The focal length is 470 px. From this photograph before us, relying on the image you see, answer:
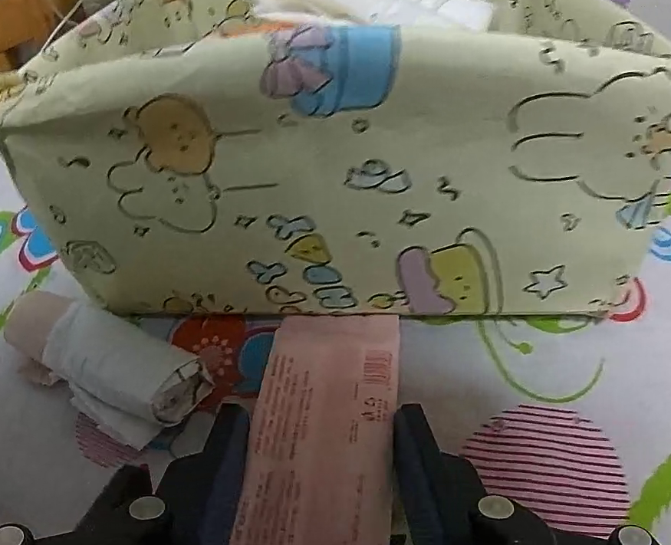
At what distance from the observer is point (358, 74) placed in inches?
3.70

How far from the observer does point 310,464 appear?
0.113 metres

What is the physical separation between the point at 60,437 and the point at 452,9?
0.698 ft

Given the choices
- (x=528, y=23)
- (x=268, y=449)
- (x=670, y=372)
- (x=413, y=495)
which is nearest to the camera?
(x=413, y=495)

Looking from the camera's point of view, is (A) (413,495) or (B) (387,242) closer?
(A) (413,495)

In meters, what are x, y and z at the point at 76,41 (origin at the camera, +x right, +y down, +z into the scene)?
(-0.093, -0.086, 0.138)

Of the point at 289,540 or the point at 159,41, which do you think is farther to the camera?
the point at 159,41

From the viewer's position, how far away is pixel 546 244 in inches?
5.00

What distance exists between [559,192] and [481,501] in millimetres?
80

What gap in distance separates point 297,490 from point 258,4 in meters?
0.164

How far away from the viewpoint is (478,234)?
0.127 metres

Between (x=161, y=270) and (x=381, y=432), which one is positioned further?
(x=161, y=270)

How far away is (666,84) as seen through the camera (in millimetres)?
86

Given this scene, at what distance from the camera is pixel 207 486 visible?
82mm

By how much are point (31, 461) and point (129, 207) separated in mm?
98

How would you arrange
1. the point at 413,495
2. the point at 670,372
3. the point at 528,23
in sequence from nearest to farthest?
1. the point at 413,495
2. the point at 670,372
3. the point at 528,23

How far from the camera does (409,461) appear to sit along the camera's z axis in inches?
3.86

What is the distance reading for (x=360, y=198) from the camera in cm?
12.1

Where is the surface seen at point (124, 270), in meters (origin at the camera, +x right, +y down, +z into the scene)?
(-0.068, -0.001, 0.141)

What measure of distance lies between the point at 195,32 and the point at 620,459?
0.267m

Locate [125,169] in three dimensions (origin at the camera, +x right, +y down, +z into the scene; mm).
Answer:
(-55, -28, 114)

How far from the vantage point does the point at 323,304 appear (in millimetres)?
153

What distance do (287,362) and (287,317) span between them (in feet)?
0.062
